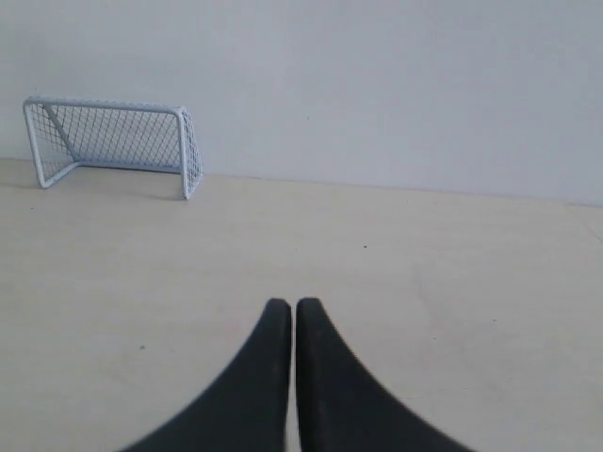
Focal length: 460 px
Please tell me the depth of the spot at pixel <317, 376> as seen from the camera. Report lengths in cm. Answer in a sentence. The distance from the camera to the spot at pixel <317, 376> is 8.0 centimetres.
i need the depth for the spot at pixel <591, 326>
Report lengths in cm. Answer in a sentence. The spot at pixel <591, 326> sits 43.9 centimetres from the camera.
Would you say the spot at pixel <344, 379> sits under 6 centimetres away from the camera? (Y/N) N
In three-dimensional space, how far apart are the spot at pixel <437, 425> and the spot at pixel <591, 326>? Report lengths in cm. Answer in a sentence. The distance from the spot at pixel <437, 425> to the spot at pixel <591, 326> is 20.7 centimetres.
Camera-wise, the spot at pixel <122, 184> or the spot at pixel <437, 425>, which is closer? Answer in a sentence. Of the spot at pixel <122, 184> and the spot at pixel <437, 425>, the one in front from the camera's view is the spot at pixel <437, 425>.
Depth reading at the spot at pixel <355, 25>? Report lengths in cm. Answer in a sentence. The estimated depth of the spot at pixel <355, 25> from the camera is 57.3 centimetres.
